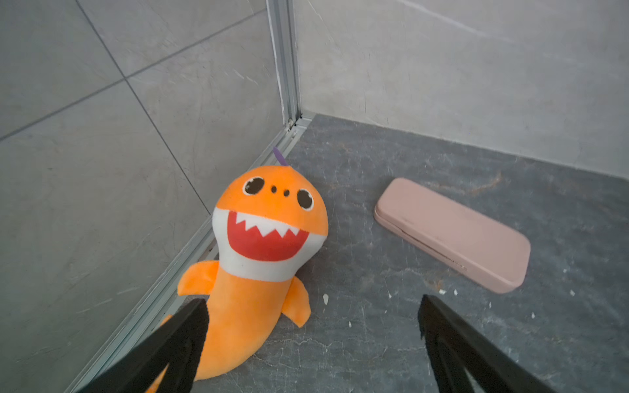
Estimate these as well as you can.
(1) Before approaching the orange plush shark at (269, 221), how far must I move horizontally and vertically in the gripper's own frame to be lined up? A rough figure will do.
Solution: The alignment correction needed for the orange plush shark at (269, 221) in the tool frame is 4 cm left and 3 cm down.
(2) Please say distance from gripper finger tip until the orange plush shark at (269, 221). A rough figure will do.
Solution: About 11 cm from the orange plush shark at (269, 221).
